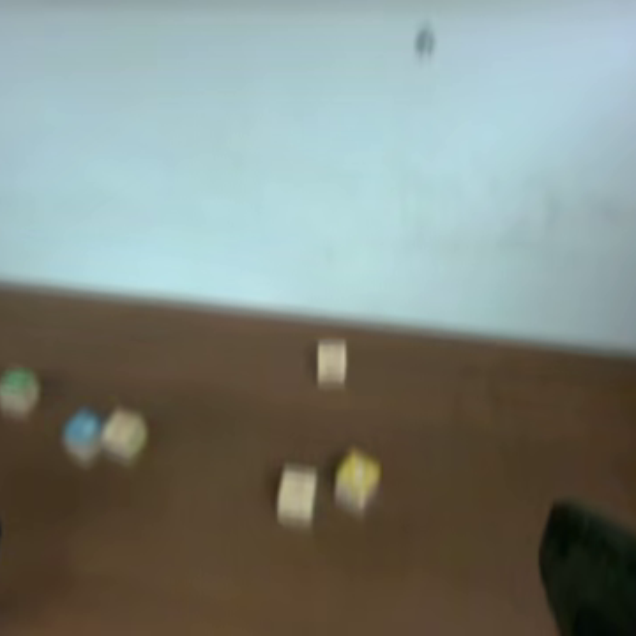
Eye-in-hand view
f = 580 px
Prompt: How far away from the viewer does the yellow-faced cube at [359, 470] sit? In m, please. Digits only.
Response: 0.526

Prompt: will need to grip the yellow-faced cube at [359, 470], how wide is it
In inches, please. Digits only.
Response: 1.5

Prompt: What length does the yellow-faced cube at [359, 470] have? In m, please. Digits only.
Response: 0.054

